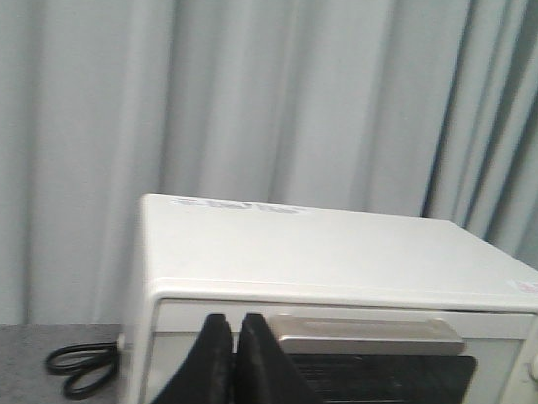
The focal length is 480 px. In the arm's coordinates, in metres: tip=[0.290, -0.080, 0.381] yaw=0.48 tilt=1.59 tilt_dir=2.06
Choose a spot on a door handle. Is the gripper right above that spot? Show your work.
Door handle: at (368, 334)
Spot straight below the gripper: below the image
Offset right in the image ≈ 0.108 m
Offset up in the image ≈ 0.176 m
Image right, in the arm's axes = (cos(yaw), sin(yaw)) = (cos(0.48), sin(0.48)) = (0.887, 0.462)
Image up, in the arm's axes = (-sin(yaw), cos(yaw)) = (-0.462, 0.887)
Move = offset right × image right + offset up × image up = 0.108 × (0.887, 0.462) + 0.176 × (-0.462, 0.887) = (0.014, 0.206) m
Target = tip + move = (0.290, -0.080) + (0.014, 0.206) = (0.304, 0.126) m
Distance to move = √(0.014² + 0.206²) = 0.206 m
Lined up (within 0.02 m)? 0.206 ≥ 0.02, so no
